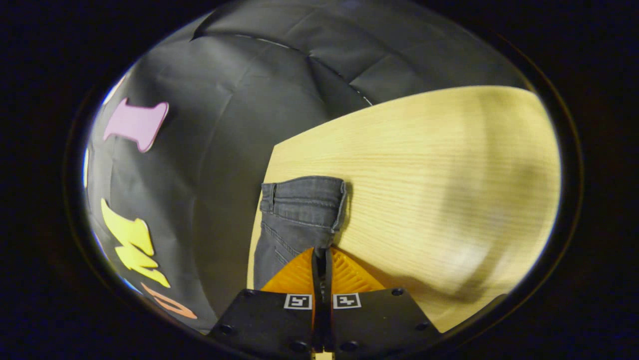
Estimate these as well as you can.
Question: how far is the point at (300, 209) from the point at (292, 95) in real life
Answer: 0.437 m

Question: Depth estimate for the point at (292, 95), please.
Answer: 0.428 m

Question: Is the point at (432, 181) located more distant from the camera compared to the point at (300, 209)? (yes/no)
Answer: no

Question: In terms of depth, which comes first from the camera: the point at (363, 145) or the point at (416, 204)?
Answer: the point at (416, 204)

Question: Determine whether the point at (299, 200) is positioned at a distance of less than 0.07 m from the camera. (yes/no)
Answer: no

Question: Would you say the point at (236, 265) sits under 0.7 m away from the camera? (yes/no)
Answer: yes

